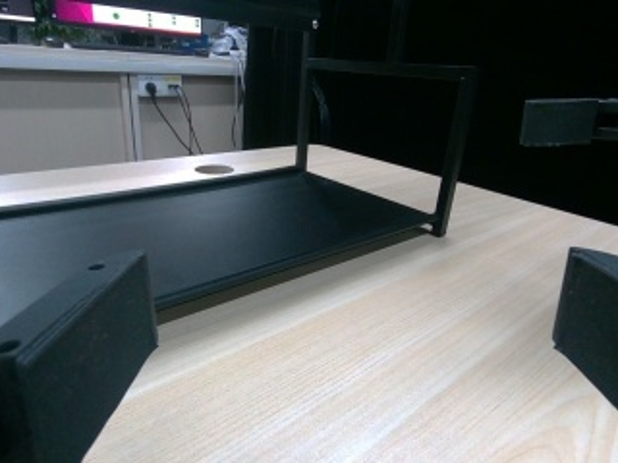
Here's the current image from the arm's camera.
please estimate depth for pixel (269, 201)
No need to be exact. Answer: Roughly 385 millimetres.
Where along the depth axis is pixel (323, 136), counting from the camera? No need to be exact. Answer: Roughly 1534 millimetres.
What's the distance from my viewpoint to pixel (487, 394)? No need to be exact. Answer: Roughly 183 millimetres.
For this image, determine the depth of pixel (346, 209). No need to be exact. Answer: Roughly 373 millimetres.
